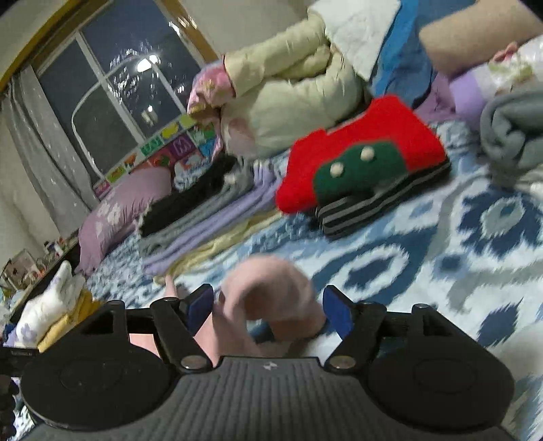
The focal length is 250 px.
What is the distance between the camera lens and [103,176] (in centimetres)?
153.8

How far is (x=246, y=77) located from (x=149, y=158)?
123.6 cm

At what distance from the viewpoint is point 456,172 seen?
0.747ft

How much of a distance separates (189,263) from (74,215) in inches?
69.81

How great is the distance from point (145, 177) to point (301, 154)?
1307 mm

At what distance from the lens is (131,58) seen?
1.297 m

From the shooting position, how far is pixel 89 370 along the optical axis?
0.143 feet

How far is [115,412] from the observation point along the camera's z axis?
3.5 cm

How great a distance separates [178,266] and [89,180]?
1.670 m

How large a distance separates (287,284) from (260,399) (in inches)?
3.35

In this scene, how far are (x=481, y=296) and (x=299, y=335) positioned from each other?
0.439ft

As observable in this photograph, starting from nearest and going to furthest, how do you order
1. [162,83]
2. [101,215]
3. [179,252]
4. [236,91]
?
1. [179,252]
2. [236,91]
3. [101,215]
4. [162,83]

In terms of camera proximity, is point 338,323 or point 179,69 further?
point 179,69

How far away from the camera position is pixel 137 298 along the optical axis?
0.433 m

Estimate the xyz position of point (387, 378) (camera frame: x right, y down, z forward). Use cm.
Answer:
(2.9, 3.5, 4.8)

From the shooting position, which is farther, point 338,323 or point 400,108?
point 400,108

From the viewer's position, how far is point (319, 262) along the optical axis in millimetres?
253

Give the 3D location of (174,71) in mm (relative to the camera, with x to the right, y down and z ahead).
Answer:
(-647, -1099, 1403)

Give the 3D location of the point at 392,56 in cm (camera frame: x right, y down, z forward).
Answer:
(31.7, -44.7, 47.8)

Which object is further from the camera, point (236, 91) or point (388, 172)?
point (236, 91)

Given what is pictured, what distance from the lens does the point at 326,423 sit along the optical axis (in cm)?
3.8

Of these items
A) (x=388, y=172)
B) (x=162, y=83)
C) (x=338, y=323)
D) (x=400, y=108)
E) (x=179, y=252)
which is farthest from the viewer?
(x=162, y=83)

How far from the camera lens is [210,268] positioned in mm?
376
